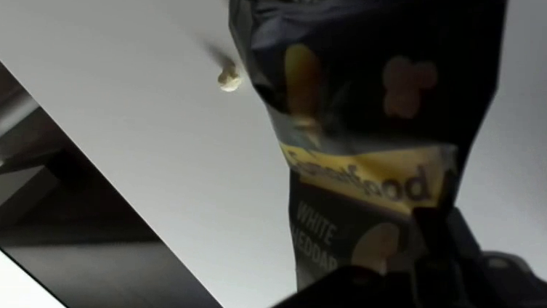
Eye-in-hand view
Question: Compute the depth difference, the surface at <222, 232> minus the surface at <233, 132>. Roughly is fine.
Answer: 12 centimeters

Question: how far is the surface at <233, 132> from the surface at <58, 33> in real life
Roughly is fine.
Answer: 16 centimeters

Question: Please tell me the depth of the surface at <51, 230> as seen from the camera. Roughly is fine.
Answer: 168 centimeters

